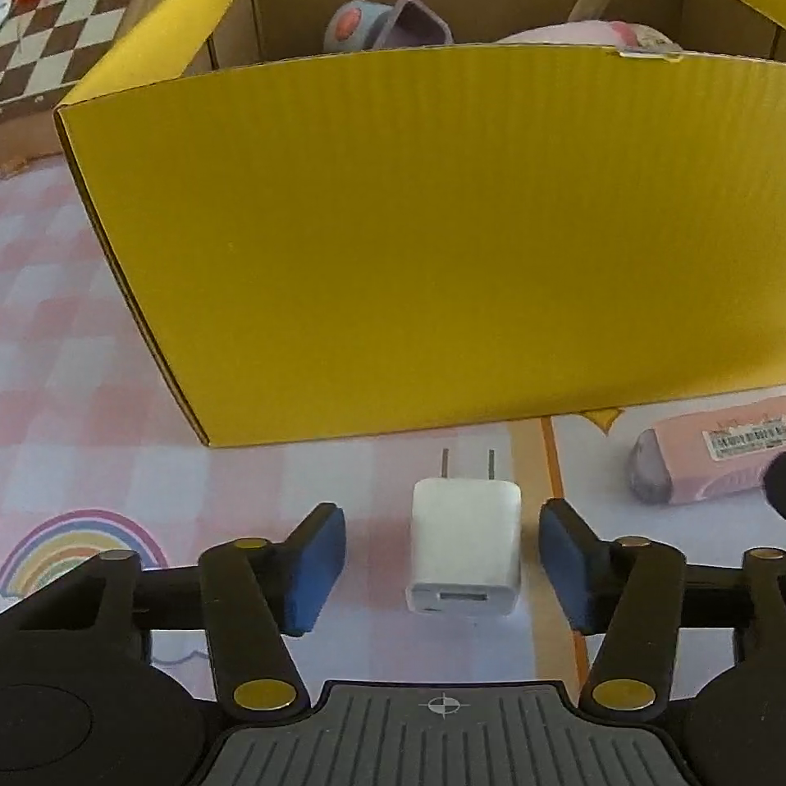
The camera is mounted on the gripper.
- teleop here, will the white charger plug fit between the pads at 5.1 cm open?
- Yep
- Give the depth of the yellow cardboard box relative to the camera. Tell me briefly.
- It's roughly 12.9 cm from the lens.
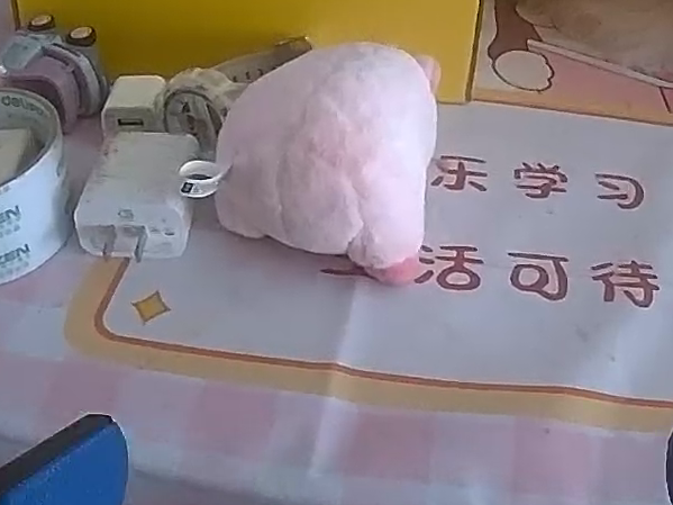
- teleop here, will the pink plush fit between the pads at 19 cm open?
- Yep
- Give the depth of the pink plush relative to the camera. Tell me briefly.
- It's roughly 28.1 cm from the lens.
